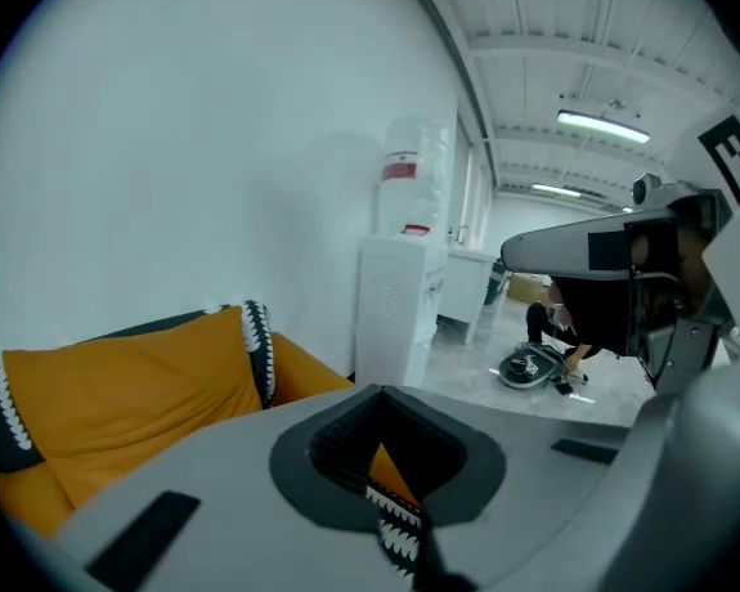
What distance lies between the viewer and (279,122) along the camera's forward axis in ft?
1.33

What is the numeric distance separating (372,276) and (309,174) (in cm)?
43.3

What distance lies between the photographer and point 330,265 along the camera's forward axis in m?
0.72

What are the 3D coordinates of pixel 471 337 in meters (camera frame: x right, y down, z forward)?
(0.905, 0.380, 1.590)

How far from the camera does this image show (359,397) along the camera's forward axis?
3.64 inches

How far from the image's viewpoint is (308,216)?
591 mm

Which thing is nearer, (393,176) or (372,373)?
(393,176)

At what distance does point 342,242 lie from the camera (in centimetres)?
74.0

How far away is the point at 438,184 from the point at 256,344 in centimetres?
81.1

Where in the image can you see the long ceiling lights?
[601,121]

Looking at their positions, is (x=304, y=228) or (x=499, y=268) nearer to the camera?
(x=304, y=228)

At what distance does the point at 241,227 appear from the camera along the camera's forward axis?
44.2 cm

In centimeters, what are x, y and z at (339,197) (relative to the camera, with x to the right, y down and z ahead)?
(-11.5, -36.1, 66.1)

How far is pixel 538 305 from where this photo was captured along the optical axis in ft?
4.25

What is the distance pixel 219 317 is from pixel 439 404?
1.478 feet

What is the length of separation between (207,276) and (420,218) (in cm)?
69.8

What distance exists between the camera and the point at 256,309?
50.2 cm

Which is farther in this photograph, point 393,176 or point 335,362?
point 335,362
